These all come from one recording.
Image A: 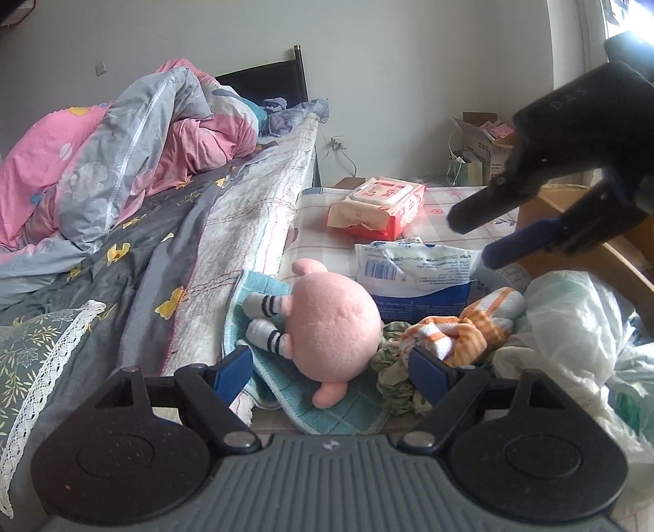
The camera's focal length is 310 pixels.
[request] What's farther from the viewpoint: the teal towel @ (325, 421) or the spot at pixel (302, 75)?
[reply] spot at pixel (302, 75)
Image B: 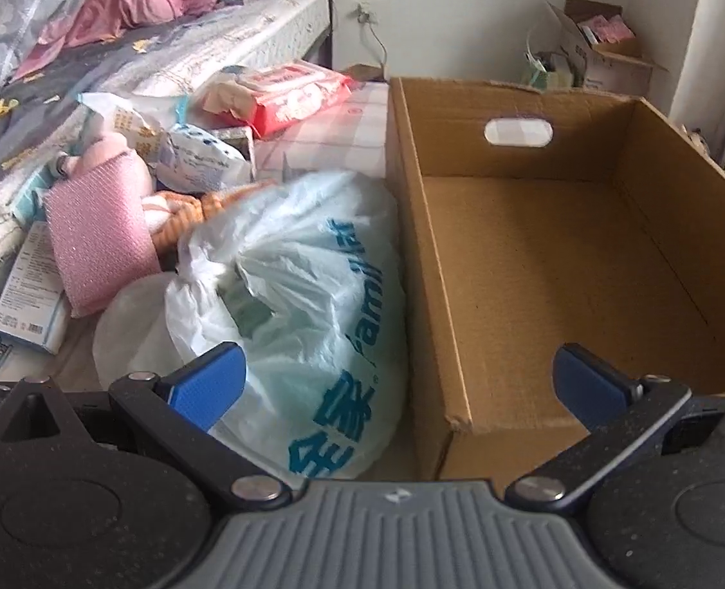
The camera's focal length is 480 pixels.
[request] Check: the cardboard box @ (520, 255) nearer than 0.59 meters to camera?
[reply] yes
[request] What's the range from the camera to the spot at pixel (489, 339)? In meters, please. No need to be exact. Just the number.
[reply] 0.36
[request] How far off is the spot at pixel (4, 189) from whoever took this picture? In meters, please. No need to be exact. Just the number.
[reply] 0.38
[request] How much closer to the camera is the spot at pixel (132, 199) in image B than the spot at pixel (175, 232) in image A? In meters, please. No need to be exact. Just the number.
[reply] 0.20
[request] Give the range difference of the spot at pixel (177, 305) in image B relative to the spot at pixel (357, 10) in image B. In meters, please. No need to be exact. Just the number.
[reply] -1.61
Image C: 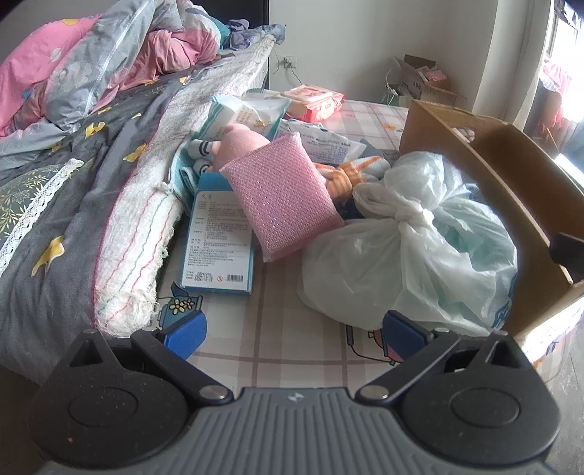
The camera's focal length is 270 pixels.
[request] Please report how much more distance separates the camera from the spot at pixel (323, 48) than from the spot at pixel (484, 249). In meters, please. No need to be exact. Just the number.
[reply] 1.38
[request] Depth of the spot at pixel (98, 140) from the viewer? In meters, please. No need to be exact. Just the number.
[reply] 0.44
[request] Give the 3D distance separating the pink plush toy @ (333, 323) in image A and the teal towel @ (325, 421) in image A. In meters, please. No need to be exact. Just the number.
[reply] 0.08
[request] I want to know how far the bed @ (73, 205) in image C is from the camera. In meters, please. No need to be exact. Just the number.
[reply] 0.29
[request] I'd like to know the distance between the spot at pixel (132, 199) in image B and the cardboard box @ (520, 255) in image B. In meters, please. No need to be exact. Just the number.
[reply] 0.34
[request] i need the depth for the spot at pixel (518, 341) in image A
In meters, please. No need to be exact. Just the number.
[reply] 0.21
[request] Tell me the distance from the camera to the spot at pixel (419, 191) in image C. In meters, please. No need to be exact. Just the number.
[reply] 0.23
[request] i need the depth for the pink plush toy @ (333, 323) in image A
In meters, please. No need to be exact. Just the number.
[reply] 0.24
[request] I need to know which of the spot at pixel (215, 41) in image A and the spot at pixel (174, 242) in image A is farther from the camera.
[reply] spot at pixel (215, 41) in image A
